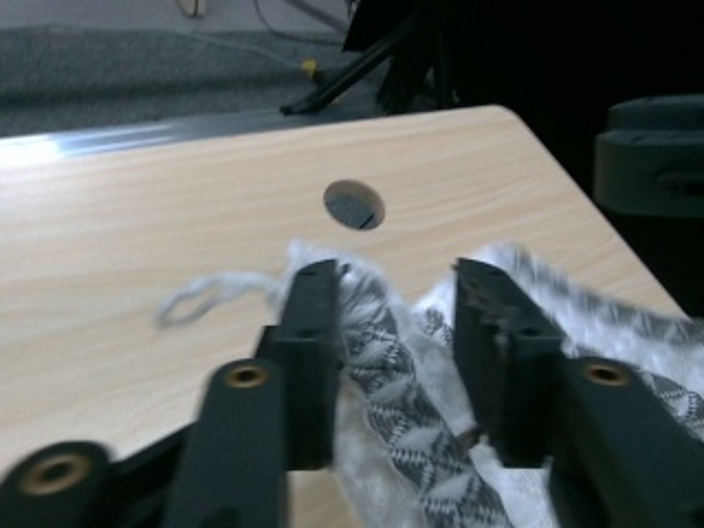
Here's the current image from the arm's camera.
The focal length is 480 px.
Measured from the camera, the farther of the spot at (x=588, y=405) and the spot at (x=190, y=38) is the spot at (x=190, y=38).
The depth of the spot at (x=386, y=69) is 1.50 metres.
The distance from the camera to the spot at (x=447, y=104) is 1.30 metres.
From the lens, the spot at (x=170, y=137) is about 1.12 metres away.
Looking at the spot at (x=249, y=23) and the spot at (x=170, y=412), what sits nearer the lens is the spot at (x=170, y=412).
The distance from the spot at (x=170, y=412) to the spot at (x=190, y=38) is 1.38 metres.
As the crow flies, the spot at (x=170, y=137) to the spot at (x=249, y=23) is 0.59 metres.
